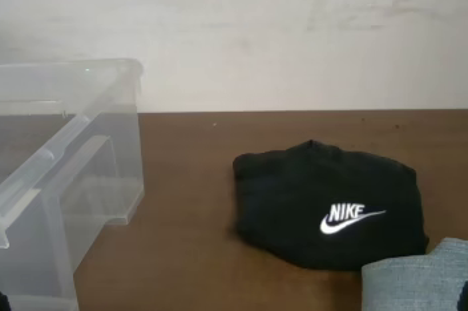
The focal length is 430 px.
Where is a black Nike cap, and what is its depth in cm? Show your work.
Position in the image: (329, 206)
Edge pixels: (235, 205), (422, 205)
Apparent size = 422 - 235 = 187 px
Physical size ~ 15.9 cm
Distance from the camera = focal length * physical size / apparent size = 430 * 15.9 / 187 = 36.6 cm
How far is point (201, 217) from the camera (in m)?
0.417
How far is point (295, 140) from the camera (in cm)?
54.0
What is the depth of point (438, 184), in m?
0.433
